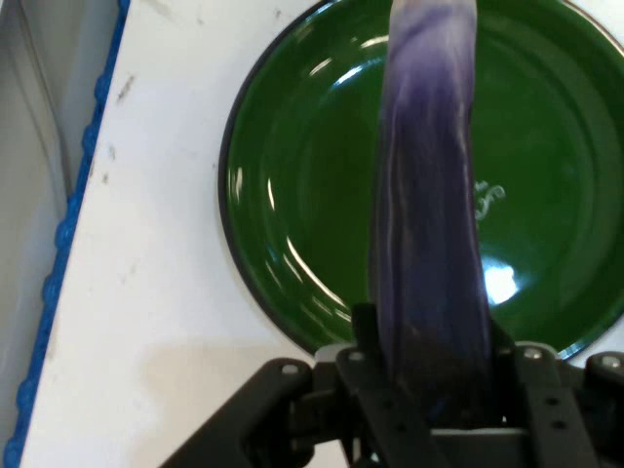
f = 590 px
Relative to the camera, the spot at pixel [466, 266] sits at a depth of 14.8 centimetres.
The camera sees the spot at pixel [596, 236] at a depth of 30.5 centimetres.
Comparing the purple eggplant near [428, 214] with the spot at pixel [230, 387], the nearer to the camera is the purple eggplant near [428, 214].
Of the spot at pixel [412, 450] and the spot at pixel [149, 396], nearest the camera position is the spot at pixel [412, 450].
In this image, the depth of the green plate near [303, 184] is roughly 33.1 centimetres.
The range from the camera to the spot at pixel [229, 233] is 31.3 centimetres.
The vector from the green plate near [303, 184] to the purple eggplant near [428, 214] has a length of 18.6 centimetres.
